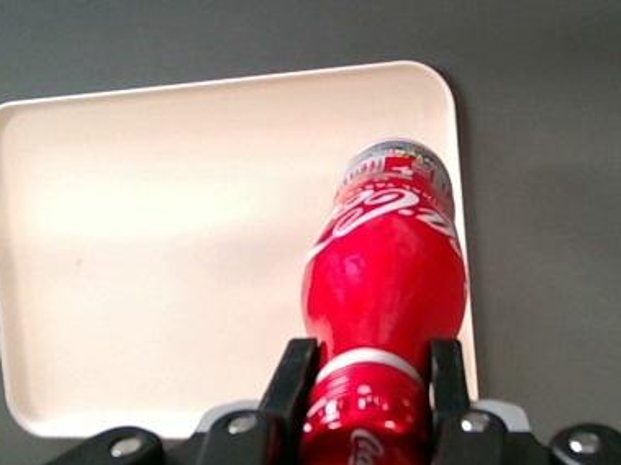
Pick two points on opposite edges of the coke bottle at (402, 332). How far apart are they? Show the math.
True size ≈ 3.7 cm
Edge pixels: (307, 331), (456, 334)
Size in the image = √((456 − 307)² + (334 − 331)²) = 149 px
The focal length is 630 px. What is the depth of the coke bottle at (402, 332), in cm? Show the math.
Depth = focal length × true size / size in the image = 630 × 3.7 / 149 = 15.6 cm
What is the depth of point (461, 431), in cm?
10.5
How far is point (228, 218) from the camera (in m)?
0.465
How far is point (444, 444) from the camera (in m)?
0.102
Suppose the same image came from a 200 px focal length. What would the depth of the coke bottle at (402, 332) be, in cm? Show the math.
Depth = focal length × true size / size in the image = 200 × 3.7 / 149 = 5.0 cm
